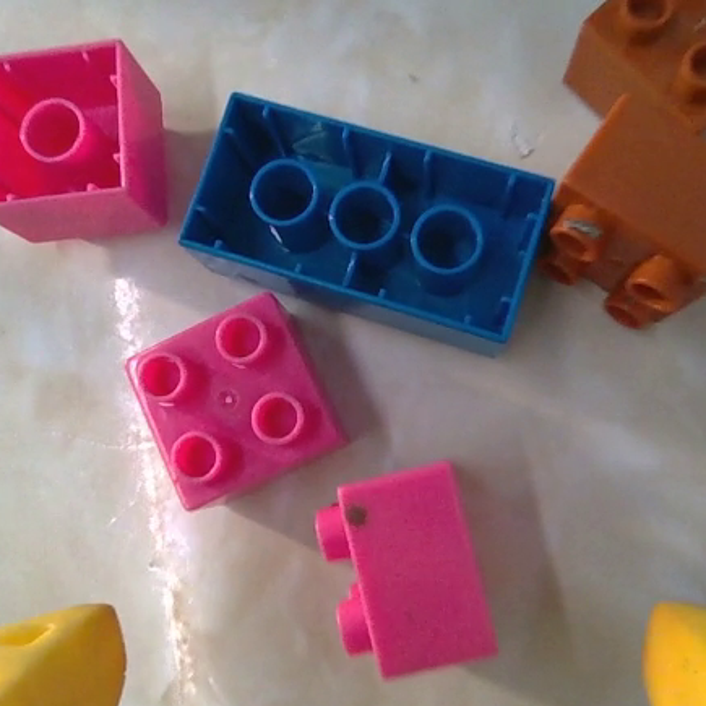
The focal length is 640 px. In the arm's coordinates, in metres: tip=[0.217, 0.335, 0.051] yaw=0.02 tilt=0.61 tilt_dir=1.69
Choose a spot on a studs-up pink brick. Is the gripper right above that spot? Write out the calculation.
Studs-up pink brick: pixel (232, 398)
Where the gripper would land: (388, 628)
Error right in the image ~ -0.029 m
Error up in the image ~ 0.039 m
Image right, in the arm's axes = (cos(yaw), sin(yaw)) = (cos(0.02), sin(0.02)) = (1.000, 0.020)
Image up, in the arm's axes = (-sin(yaw), cos(yaw)) = (-0.020, 1.000)
Move = error right * image right + error up * image up = -0.029 * (1.000, 0.020) + 0.039 * (-0.020, 1.000) = (-0.030, 0.038) m
Goal = tip + move = (0.217, 0.335) + (-0.030, 0.038) = (0.187, 0.373) m
Length of the move = sqrt((-0.030)**2 + 0.038**2) = 0.048 m
Lined up (within 0.02 m)? 0.048 >= 0.02, so no
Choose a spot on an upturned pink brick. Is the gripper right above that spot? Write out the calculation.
Upturned pink brick: pixel (65, 138)
Where the gripper would land: (388, 628)
Error right in the image ~ -0.066 m
Error up in the image ~ 0.093 m
Image right, in the arm's axes = (cos(yaw), sin(yaw)) = (cos(0.02), sin(0.02)) = (1.000, 0.020)
Image up, in the arm's axes = (-sin(yaw), cos(yaw)) = (-0.020, 1.000)
Move = error right * image right + error up * image up = -0.066 * (1.000, 0.020) + 0.093 * (-0.020, 1.000) = (-0.068, 0.092) m
Goal = tip + move = (0.217, 0.335) + (-0.068, 0.092) = (0.149, 0.427) m
Length of the move = sqrt((-0.068)**2 + 0.092**2) = 0.114 m
Lined up (within 0.02 m)? 0.114 >= 0.02, so no
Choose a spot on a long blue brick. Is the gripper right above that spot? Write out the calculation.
Long blue brick: pixel (367, 219)
Where the gripper would land: (388, 628)
Error right in the image ~ -0.005 m
Error up in the image ~ 0.074 m
Image right, in the arm's axes = (cos(yaw), sin(yaw)) = (cos(0.02), sin(0.02)) = (1.000, 0.020)
Image up, in the arm's axes = (-sin(yaw), cos(yaw)) = (-0.020, 1.000)
Move = error right * image right + error up * image up = -0.005 * (1.000, 0.020) + 0.074 * (-0.020, 1.000) = (-0.006, 0.074) m
Goal = tip + move = (0.217, 0.335) + (-0.006, 0.074) = (0.211, 0.409) m
Length of the move = sqrt((-0.006)**2 + 0.074**2) = 0.074 m
Lined up (within 0.02 m)? 0.074 >= 0.02, so no
